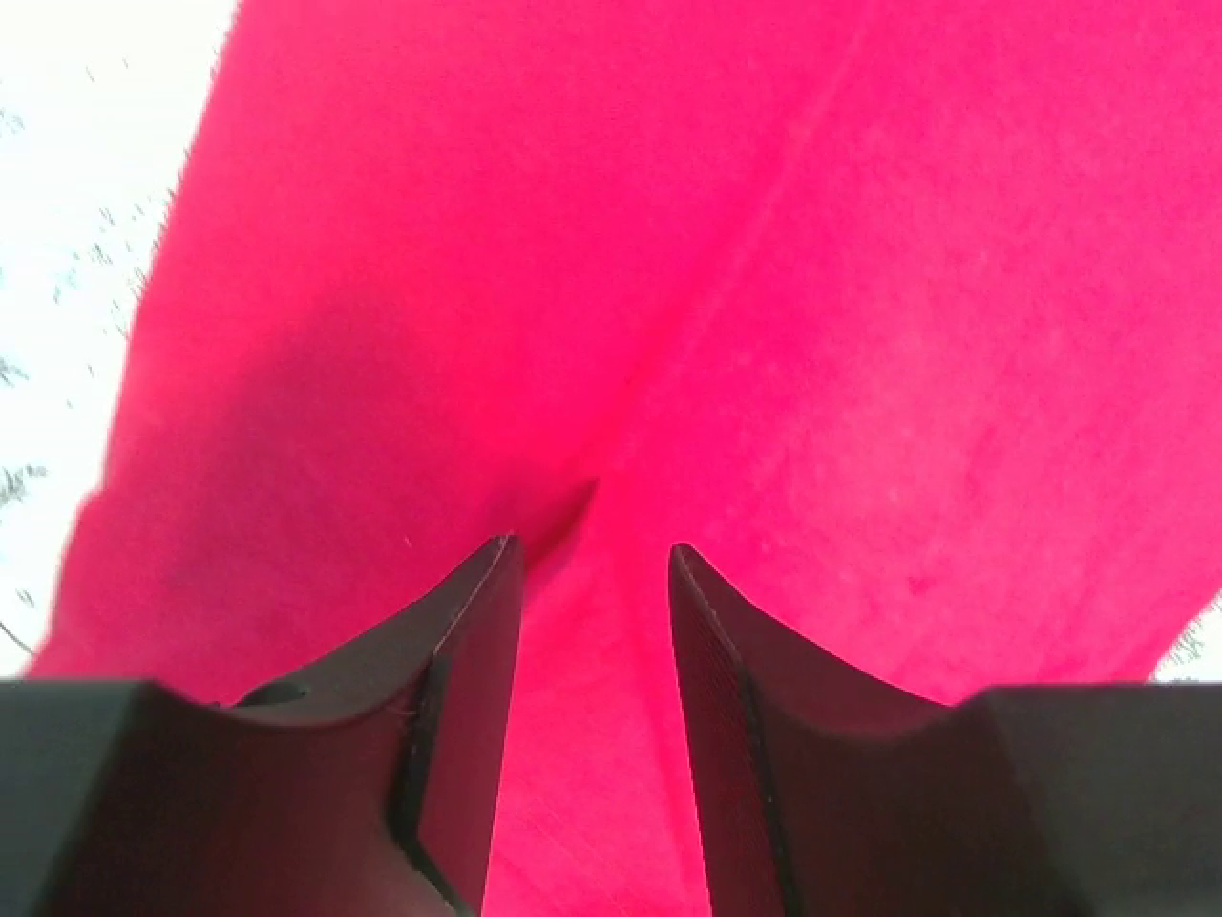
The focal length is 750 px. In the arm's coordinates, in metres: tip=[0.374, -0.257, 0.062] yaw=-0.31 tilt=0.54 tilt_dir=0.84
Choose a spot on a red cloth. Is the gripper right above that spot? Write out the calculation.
Red cloth: at (825, 291)
Spot straight below the gripper: (550, 473)
Offset right in the image ≈ 0.070 m
Offset up in the image ≈ 0.043 m
Image right, in the arm's axes = (cos(yaw), sin(yaw)) = (cos(-0.31), sin(-0.31)) = (0.952, -0.305)
Image up, in the arm's axes = (-sin(yaw), cos(yaw)) = (0.305, 0.952)
Move = offset right × image right + offset up × image up = 0.070 × (0.952, -0.305) + 0.043 × (0.305, 0.952) = (0.080, 0.020) m
Goal = tip + move = (0.374, -0.257) + (0.080, 0.020) = (0.454, -0.237) m
Length of the move = √(0.080² + 0.020²) = 0.082 m
Lined up (within 0.02 m)? 0.082 ≥ 0.02, so no
